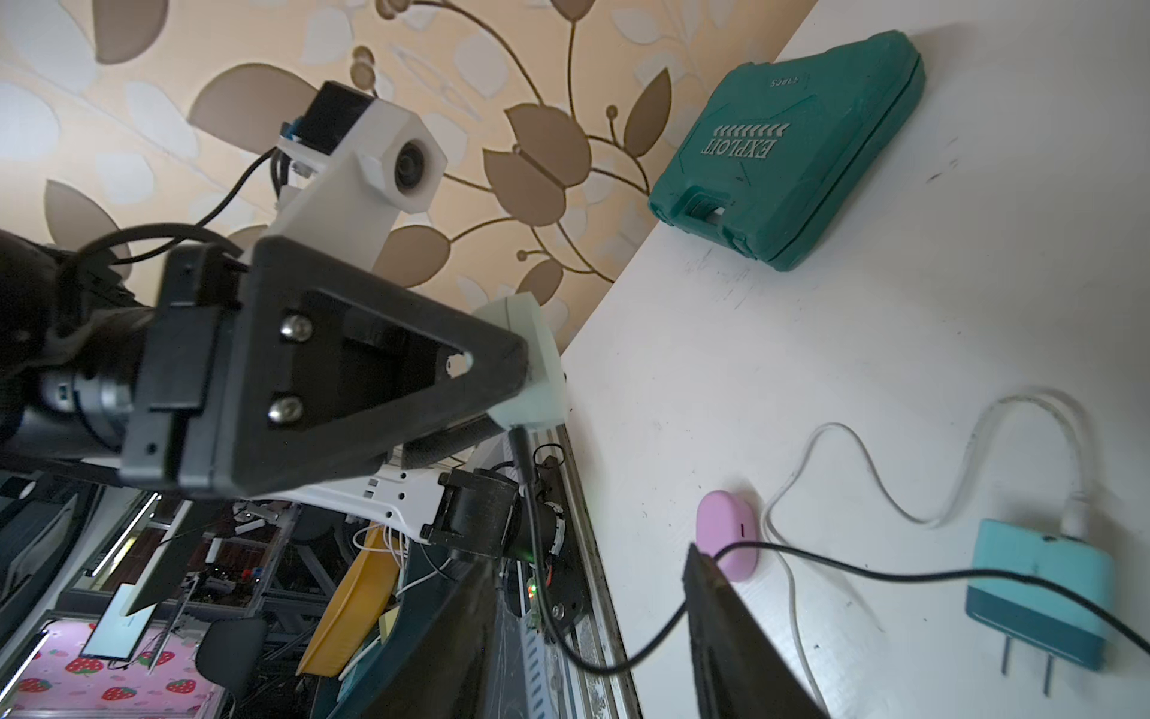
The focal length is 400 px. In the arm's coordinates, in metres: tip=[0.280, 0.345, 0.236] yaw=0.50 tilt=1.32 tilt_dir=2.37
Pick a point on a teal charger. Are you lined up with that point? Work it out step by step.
Teal charger: pixel (1028, 612)
Going straight down, the gripper lands at: (927, 666)
Offset right in the image ≈ 0.052 m
Offset up in the image ≈ 0.012 m
Image right, in the arm's axes = (cos(yaw), sin(yaw)) = (cos(0.50), sin(0.50)) = (0.878, 0.479)
Image up, in the arm's axes = (-sin(yaw), cos(yaw)) = (-0.479, 0.878)
Move = offset right × image right + offset up × image up = 0.052 × (0.878, 0.479) + 0.012 × (-0.479, 0.878) = (0.040, 0.035) m
Goal = tip + move = (0.280, 0.345) + (0.040, 0.035) = (0.320, 0.380) m
Length of the move = √(0.040² + 0.035²) = 0.053 m
Lined up (within 0.02 m)? 0.053 ≥ 0.02, so no
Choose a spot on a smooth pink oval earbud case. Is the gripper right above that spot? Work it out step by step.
Smooth pink oval earbud case: pixel (725, 525)
Going straight down, the gripper lands at: (927, 666)
Offset right in the image ≈ -0.082 m
Offset up in the image ≈ 0.084 m
Image right, in the arm's axes = (cos(yaw), sin(yaw)) = (cos(0.50), sin(0.50)) = (0.878, 0.479)
Image up, in the arm's axes = (-sin(yaw), cos(yaw)) = (-0.479, 0.878)
Move = offset right × image right + offset up × image up = -0.082 × (0.878, 0.479) + 0.084 × (-0.479, 0.878) = (-0.112, 0.034) m
Goal = tip + move = (0.280, 0.345) + (-0.112, 0.034) = (0.168, 0.379) m
Length of the move = √((-0.112)² + 0.034²) = 0.117 m
Lined up (within 0.02 m)? 0.117 ≥ 0.02, so no
